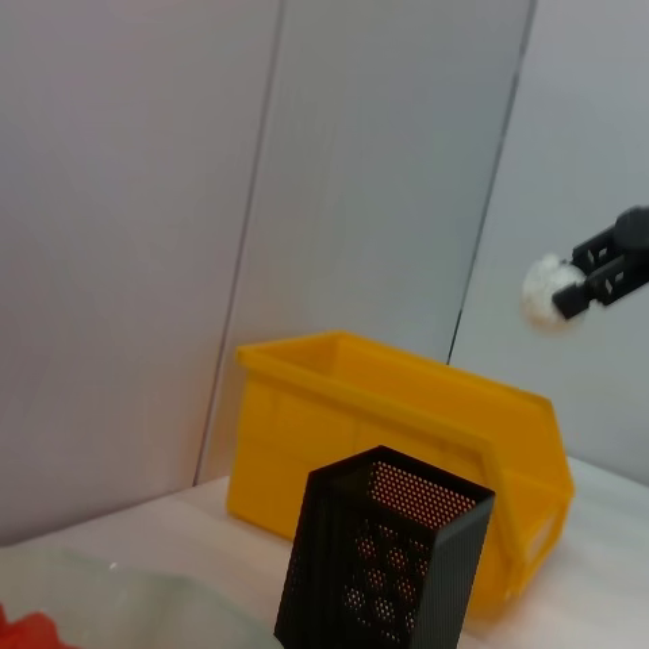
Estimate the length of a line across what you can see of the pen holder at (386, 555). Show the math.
Actual span ≈ 9.5 cm
Edge pixels: (293, 538), (474, 578)
Span in the image = √((474 − 293)² + (578 − 538)²) = 185 px
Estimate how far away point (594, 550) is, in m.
0.660
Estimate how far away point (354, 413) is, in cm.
51.6
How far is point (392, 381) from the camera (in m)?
0.641
